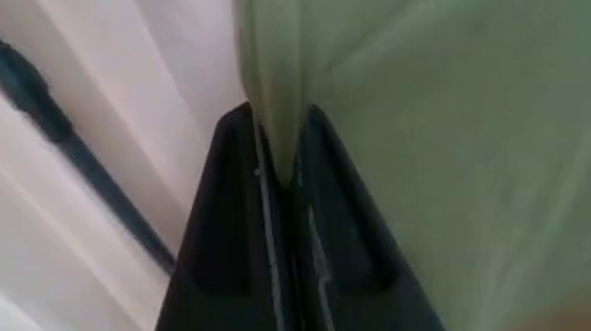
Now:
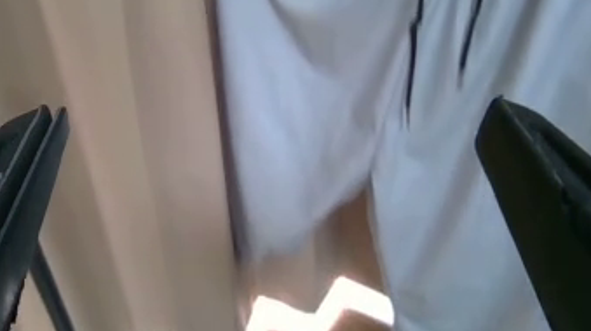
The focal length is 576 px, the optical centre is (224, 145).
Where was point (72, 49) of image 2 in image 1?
[89, 40]
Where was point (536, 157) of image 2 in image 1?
on the gripper
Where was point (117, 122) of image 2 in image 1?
[155, 95]
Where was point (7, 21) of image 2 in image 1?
[22, 36]
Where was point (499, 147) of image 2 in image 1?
on the gripper
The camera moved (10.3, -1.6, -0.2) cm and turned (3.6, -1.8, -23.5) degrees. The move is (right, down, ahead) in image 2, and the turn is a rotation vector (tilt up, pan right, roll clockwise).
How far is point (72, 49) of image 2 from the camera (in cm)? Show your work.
Same point in image 1: (89, 40)
Lens distortion: small
Corrected for the turn = (89, 40) rotated by (-3.6, 1.8, 23.5) degrees = (154, 36)
Parallax in x = 154 - 72 = 82 px
Pixels from centre = 154 - 224 = -70 px
Depth = (focal length × move right - pixels from centre × move ahead) / parallax = (576 × 10.3 - (-70) × (-0.2)) / 82 = (5932.8 - 14) / 82 = 5918.8 / 82 = 72.2 cm
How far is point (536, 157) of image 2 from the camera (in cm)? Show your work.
Same point in image 1: it moves with the camera, so can't triangulate
Depth ≈ 13.4 cm
